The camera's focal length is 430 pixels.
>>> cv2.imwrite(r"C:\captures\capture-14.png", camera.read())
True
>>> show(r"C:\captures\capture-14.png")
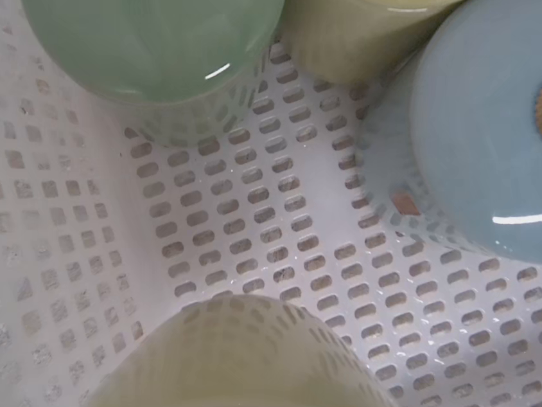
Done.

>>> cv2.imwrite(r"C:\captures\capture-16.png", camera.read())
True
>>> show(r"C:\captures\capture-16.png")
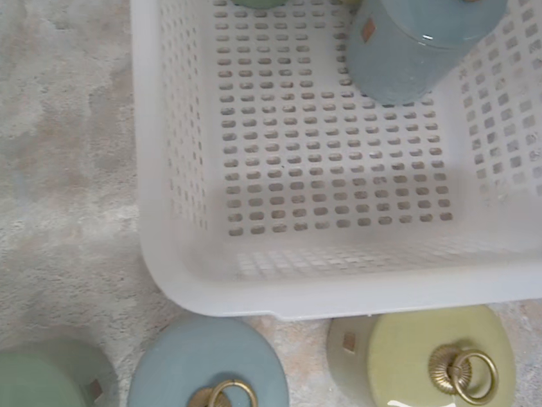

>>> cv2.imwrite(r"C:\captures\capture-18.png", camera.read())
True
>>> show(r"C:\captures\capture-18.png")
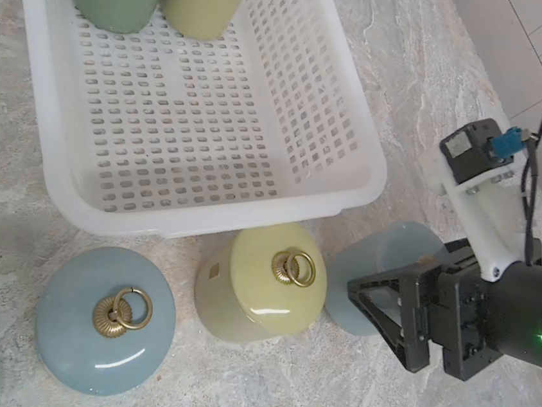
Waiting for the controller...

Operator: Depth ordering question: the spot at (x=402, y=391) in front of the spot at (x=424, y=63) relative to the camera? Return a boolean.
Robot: true
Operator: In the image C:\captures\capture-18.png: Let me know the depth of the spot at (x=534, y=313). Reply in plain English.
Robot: I'd say 0.268 m.
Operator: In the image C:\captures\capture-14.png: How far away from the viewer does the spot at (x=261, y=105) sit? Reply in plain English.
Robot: 0.206 m.
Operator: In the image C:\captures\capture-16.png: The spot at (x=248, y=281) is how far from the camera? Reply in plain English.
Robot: 0.214 m, roughly.
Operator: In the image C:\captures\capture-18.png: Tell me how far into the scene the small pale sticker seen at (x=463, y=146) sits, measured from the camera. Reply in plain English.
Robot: Roughly 0.298 m from the viewpoint.
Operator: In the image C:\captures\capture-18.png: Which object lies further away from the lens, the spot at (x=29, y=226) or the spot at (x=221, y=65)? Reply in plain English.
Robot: My answer is the spot at (x=221, y=65).
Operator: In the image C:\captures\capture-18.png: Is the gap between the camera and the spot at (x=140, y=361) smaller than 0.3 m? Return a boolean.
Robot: true
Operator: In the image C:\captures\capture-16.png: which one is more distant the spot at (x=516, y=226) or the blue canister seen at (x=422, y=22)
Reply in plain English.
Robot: The spot at (x=516, y=226) is further away.
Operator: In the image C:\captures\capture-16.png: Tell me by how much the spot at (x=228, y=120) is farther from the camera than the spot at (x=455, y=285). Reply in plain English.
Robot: Just about 0.098 m.
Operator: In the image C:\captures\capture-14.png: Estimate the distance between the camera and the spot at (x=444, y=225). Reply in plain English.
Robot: About 0.139 m.
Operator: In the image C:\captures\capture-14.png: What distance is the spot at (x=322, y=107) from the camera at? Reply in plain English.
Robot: About 0.207 m from the camera.
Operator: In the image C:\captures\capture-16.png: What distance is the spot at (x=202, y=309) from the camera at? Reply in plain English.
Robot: That's 0.202 m.
